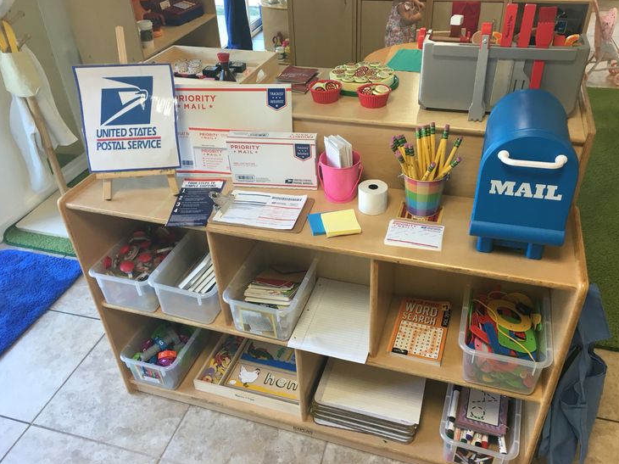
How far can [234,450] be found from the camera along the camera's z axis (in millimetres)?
1776

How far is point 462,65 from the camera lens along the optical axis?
1.34 metres

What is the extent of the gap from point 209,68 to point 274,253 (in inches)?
25.5

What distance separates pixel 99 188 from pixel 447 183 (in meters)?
1.06

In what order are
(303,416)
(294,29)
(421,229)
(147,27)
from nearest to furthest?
1. (421,229)
2. (303,416)
3. (147,27)
4. (294,29)

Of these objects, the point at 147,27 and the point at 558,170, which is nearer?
the point at 558,170

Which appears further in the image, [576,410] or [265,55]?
[265,55]

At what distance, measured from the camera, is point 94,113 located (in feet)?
4.91

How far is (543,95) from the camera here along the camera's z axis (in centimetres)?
123

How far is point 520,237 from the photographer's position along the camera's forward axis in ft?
3.88

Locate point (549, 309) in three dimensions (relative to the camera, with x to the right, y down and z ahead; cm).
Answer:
(66, 21, 145)

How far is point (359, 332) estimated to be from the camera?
158 cm

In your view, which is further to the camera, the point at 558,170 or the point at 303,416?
the point at 303,416

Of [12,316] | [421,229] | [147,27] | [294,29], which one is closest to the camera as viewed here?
[421,229]

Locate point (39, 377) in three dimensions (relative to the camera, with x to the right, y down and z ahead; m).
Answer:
(-1.07, 0.57, 2.07)

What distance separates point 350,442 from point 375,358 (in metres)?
0.41

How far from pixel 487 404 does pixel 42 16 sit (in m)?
2.80

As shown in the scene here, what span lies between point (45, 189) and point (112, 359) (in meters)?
1.24

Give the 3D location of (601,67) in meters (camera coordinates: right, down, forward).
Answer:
(2.57, -1.45, 4.59)

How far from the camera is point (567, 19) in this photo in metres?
3.46

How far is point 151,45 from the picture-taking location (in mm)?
3005

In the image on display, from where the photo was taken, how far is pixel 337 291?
5.73 feet

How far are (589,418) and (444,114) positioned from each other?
3.24ft
